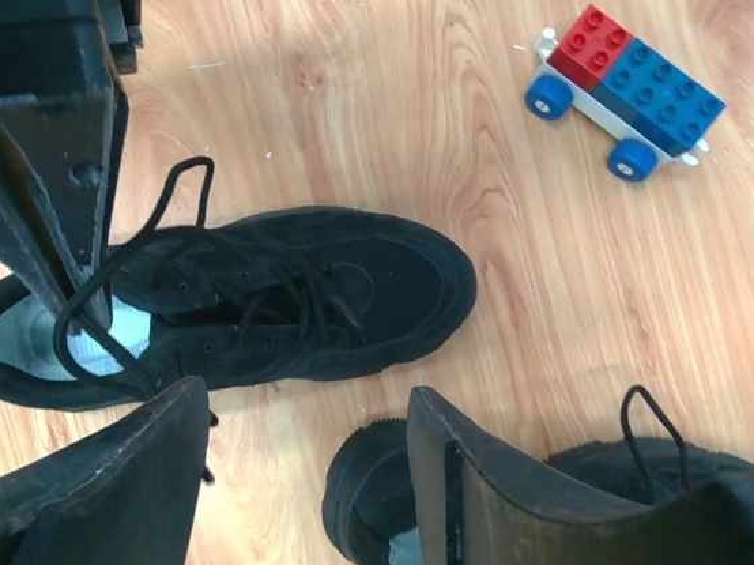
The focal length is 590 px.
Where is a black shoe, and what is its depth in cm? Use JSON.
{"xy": [316, 293], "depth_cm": 29.5}
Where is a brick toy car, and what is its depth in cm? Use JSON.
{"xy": [604, 75], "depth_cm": 32.6}
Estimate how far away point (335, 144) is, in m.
0.374
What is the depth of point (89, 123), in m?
0.116
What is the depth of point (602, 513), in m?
0.064
